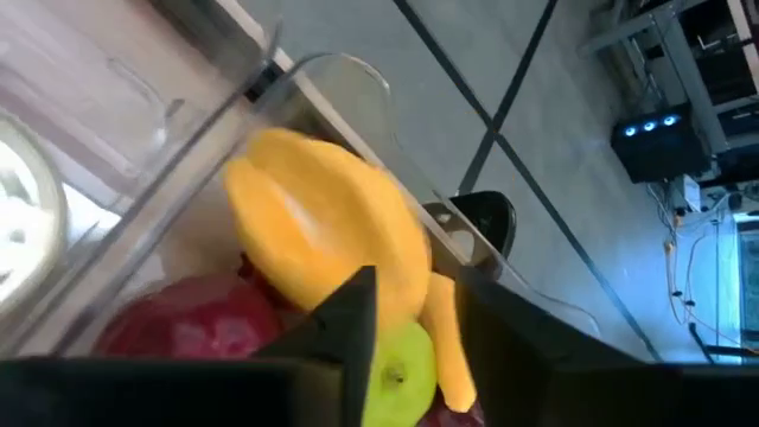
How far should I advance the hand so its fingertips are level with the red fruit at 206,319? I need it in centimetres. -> 0.6 centimetres
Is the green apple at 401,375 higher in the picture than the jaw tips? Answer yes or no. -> no
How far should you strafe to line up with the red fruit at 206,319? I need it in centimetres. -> left by 6.5 centimetres
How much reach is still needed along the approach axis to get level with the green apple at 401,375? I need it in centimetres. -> 4.8 centimetres
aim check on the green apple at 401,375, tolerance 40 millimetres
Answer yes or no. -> no
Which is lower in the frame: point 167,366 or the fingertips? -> point 167,366
